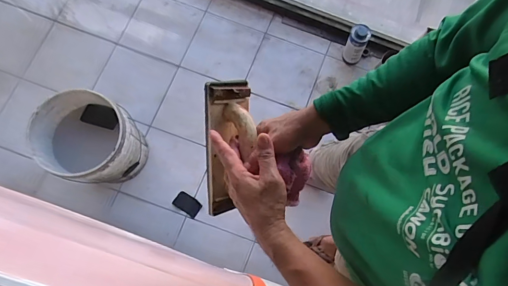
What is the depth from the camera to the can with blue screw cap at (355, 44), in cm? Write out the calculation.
Edges: (364, 24), (348, 64)
Real span across the view: about 19.3 cm
Span in pixels = sqrt((364 - 348)^2 + (64 - 24)^2) = 43 px
Focal length: about 340 px
Depth = focal length * real span / span in pixels = 340 * 19.3 / 43 = 152.6 cm
